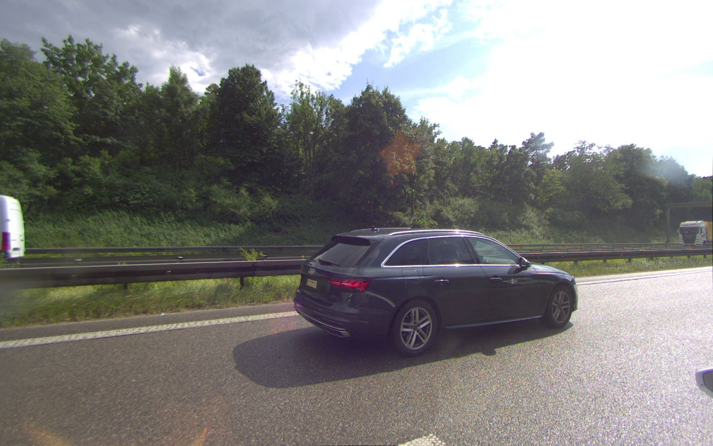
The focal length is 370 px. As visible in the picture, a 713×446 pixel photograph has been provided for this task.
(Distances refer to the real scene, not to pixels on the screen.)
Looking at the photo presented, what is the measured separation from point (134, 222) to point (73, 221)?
16.2 m

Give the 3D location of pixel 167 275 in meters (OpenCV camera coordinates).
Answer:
(-3.38, 0.85, 6.44)

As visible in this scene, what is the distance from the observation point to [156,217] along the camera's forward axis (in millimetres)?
29389

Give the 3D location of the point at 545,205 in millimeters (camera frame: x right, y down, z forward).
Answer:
(29989, -3176, 58948)

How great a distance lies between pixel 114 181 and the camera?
28.9m

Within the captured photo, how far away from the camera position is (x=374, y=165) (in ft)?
120

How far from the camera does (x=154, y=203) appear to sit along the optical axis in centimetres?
2993

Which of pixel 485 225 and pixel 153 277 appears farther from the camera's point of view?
pixel 485 225

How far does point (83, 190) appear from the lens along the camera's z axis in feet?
93.1

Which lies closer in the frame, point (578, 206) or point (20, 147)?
point (20, 147)

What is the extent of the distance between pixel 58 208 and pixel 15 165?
21.6 metres

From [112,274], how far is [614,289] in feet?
35.7

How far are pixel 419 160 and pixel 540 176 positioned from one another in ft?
131

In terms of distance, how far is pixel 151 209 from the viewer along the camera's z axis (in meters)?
29.5

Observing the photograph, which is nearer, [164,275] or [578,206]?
[164,275]

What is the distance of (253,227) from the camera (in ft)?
106

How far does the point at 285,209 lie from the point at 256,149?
21.9 feet

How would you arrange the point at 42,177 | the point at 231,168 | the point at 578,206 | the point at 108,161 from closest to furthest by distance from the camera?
the point at 42,177 → the point at 108,161 → the point at 231,168 → the point at 578,206

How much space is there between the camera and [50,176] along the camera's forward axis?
2826 centimetres

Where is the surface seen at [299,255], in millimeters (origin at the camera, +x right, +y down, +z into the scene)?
(-607, 287, 3716)

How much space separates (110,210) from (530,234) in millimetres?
48182

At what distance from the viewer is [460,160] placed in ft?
198

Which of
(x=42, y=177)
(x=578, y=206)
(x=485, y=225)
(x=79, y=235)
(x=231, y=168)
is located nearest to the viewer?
(x=79, y=235)
